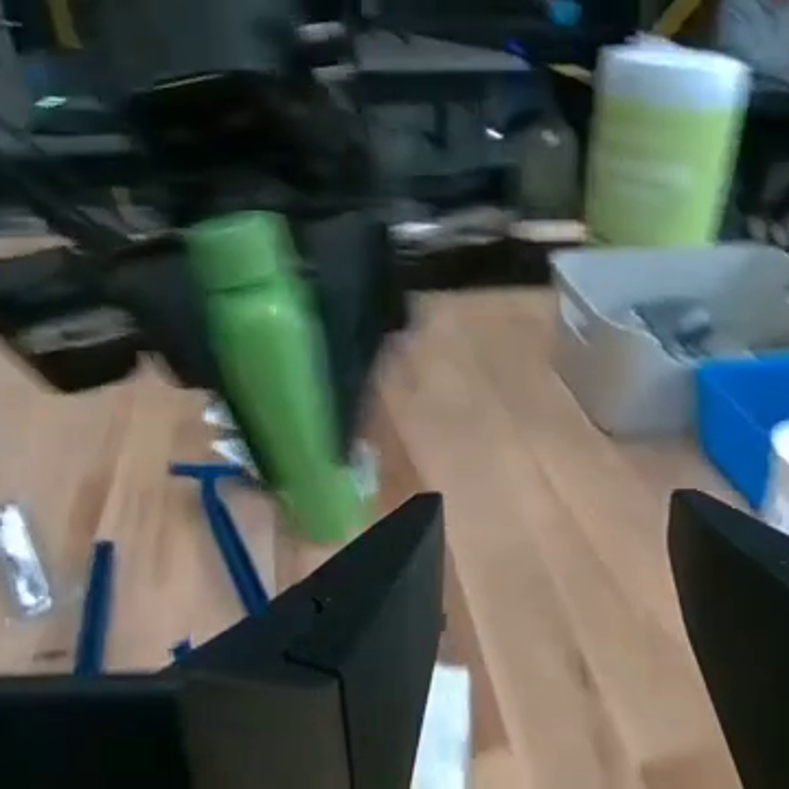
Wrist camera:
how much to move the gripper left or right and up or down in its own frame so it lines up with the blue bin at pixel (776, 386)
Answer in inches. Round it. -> right by 7 inches; down by 4 inches
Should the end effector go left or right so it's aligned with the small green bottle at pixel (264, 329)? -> left
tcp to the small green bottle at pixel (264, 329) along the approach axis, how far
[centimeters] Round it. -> 8 centimeters
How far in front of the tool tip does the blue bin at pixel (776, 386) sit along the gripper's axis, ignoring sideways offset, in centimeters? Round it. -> 33 centimeters
